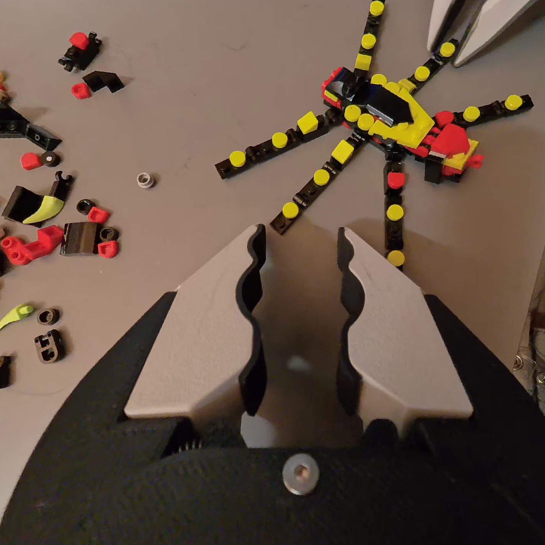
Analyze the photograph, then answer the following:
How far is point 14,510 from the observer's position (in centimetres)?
5.5

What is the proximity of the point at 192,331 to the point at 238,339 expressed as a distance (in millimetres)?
13

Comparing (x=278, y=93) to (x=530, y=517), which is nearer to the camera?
(x=530, y=517)

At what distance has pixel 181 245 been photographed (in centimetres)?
16.1

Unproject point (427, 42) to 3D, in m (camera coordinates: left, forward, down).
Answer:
(-0.092, 0.169, -0.136)

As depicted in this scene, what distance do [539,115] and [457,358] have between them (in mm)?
182

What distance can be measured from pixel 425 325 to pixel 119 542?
7.4 cm

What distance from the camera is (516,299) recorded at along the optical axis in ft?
0.467

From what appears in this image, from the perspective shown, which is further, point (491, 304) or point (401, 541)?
point (491, 304)

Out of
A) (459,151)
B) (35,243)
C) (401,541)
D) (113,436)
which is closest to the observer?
(401,541)

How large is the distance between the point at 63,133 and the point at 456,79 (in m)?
0.225

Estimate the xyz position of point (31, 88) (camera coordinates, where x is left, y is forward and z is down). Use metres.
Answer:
(0.133, 0.186, -0.103)

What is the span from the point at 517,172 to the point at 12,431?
275 millimetres

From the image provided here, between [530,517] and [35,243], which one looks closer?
[530,517]

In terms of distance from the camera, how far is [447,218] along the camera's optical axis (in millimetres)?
153

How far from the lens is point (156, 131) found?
6.90 inches

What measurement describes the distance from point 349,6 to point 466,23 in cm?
7.5

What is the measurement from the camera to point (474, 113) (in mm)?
154

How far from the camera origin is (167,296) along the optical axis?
0.098 m

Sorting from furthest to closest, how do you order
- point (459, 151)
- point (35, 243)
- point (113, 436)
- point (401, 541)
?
point (35, 243), point (459, 151), point (113, 436), point (401, 541)

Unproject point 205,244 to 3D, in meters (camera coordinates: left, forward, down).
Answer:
(0.033, 0.160, -0.015)

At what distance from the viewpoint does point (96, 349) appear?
15.3cm

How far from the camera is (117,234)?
0.164 m
